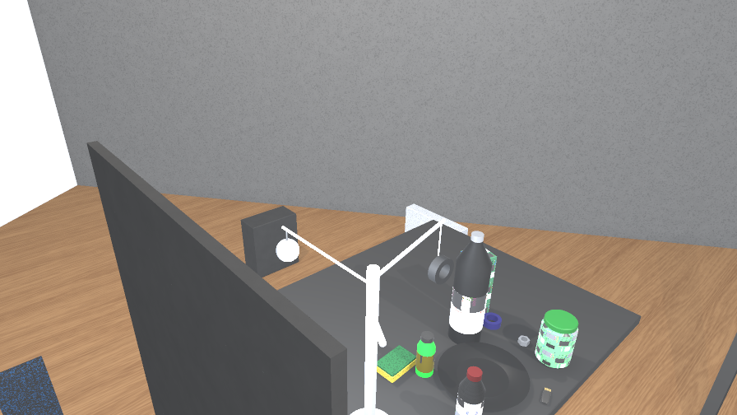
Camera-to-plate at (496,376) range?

approx. 115.0 cm

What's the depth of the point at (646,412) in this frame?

approx. 221.7 cm

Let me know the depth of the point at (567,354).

approx. 115.9 cm

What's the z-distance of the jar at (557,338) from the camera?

approx. 114.0 cm

